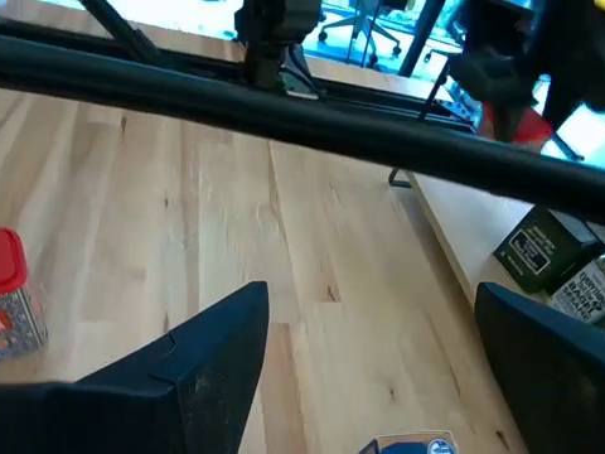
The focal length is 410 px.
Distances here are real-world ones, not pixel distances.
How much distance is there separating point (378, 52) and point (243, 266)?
274.9 cm

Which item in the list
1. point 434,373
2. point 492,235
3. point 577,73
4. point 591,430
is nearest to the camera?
point 591,430

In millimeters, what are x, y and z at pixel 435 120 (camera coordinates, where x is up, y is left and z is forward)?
(182, -229, 682)

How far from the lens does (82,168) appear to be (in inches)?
16.93

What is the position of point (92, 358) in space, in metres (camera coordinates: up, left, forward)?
(-0.095, 0.150, 0.303)

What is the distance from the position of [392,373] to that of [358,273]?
110 mm

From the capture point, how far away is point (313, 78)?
660 millimetres

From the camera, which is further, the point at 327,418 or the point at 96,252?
the point at 96,252

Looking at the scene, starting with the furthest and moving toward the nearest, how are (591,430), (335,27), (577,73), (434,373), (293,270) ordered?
(335,27) > (293,270) > (434,373) > (577,73) > (591,430)

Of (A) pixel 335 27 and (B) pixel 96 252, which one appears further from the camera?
(A) pixel 335 27

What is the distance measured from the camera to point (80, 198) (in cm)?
40.2

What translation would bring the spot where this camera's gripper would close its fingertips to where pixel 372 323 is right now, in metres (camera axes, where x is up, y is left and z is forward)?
(-0.072, -0.047, 0.274)

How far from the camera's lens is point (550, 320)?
0.07m

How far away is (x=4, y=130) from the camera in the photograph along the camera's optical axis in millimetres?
441

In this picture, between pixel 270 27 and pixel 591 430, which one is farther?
pixel 270 27

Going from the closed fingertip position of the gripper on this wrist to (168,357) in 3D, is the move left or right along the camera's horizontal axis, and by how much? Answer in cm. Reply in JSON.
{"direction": "left", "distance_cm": 4.1}

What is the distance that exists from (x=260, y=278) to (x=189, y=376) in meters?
0.33

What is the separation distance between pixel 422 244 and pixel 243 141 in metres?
0.26

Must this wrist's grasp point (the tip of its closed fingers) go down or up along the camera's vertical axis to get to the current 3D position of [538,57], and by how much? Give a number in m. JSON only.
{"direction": "up", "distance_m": 0.153}

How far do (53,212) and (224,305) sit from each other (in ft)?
1.18

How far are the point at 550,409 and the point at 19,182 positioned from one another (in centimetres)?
45.5

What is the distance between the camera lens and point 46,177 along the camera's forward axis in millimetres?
410

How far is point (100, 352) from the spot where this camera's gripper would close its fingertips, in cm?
26.9

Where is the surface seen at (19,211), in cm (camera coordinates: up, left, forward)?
(1.4, 24.7, 37.6)

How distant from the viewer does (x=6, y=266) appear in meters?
0.25

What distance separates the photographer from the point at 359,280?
0.41 meters

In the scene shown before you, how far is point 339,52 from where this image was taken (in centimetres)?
267.2
